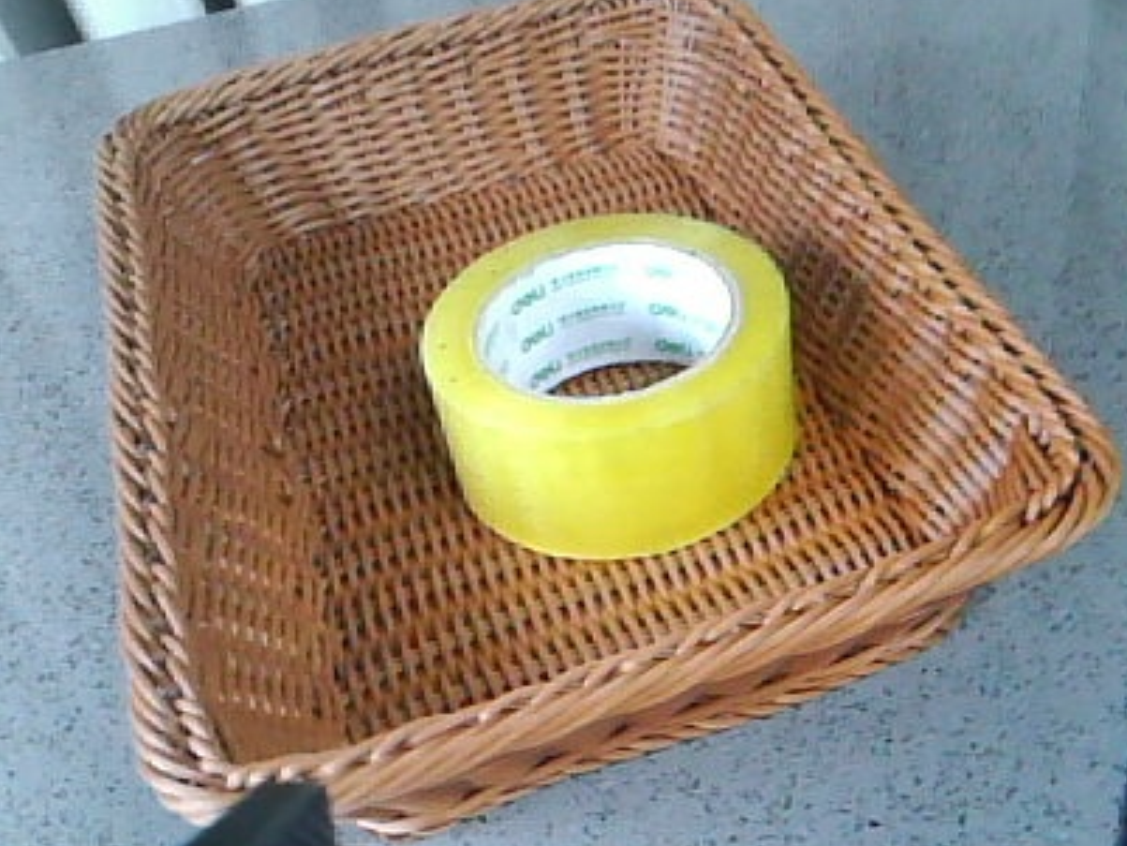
Input: Does the brown basket at 333,630 come after or before the image centre in a left-to-right scan?
Output: before
Input: Which would need the larger protective sleeve, the brown basket at 333,630 or the tape?
Output: the brown basket
